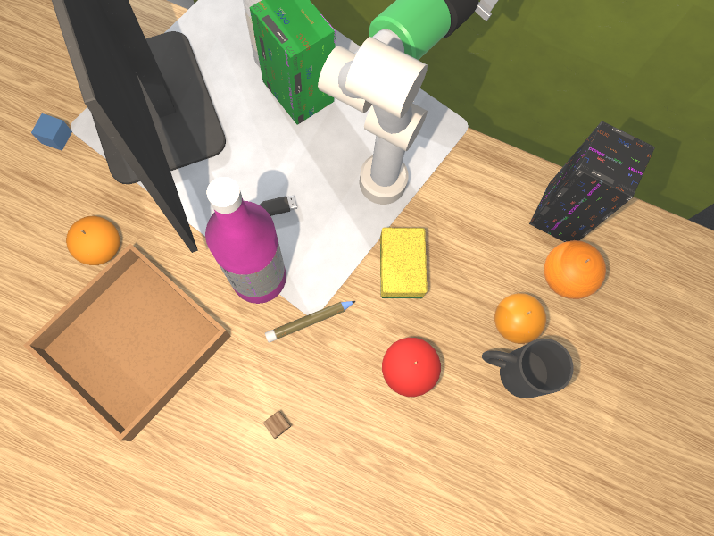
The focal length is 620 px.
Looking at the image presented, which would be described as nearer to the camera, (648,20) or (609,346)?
(609,346)

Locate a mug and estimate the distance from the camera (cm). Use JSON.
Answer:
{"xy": [537, 368], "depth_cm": 83.8}

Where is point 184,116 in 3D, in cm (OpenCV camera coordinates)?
(-25.3, -22.2, 90.9)

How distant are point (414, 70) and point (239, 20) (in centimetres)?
53.6

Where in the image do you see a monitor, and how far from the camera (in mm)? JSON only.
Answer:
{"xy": [122, 104], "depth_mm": 552}

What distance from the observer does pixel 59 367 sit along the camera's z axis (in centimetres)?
79.9

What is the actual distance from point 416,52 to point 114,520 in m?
0.67

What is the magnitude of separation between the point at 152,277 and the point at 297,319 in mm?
209

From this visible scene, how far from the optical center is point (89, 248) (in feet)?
2.63

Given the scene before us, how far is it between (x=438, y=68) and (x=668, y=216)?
68.8cm

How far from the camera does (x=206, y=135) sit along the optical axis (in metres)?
0.90

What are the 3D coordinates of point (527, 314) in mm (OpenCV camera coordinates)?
(219, 59, 794)

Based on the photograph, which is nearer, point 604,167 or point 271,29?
point 604,167

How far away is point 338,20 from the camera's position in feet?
4.63

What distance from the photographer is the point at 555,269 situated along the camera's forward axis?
82.2 centimetres

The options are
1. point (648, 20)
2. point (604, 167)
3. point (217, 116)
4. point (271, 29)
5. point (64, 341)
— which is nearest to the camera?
point (604, 167)

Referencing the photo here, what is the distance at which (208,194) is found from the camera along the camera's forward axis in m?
0.57

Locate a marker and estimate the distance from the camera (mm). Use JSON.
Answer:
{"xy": [307, 321], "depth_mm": 831}

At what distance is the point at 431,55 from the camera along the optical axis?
1.39 m

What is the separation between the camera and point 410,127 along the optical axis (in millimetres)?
700

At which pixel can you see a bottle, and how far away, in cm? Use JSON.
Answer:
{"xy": [244, 243], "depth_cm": 64.4}
